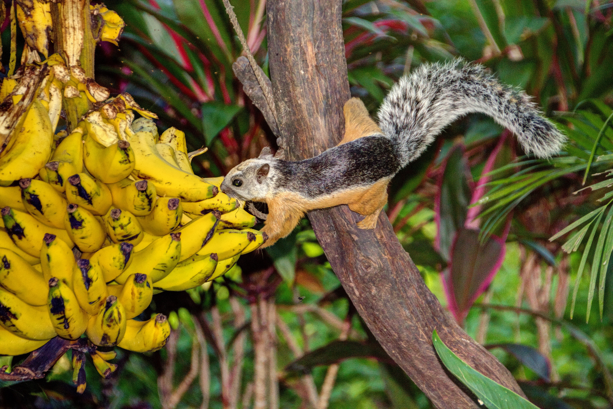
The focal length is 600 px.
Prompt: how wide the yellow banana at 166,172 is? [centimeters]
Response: 3.2 cm.

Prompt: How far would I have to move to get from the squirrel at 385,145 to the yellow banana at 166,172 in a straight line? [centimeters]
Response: 37.8 cm.

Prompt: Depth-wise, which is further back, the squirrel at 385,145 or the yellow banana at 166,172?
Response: The squirrel.

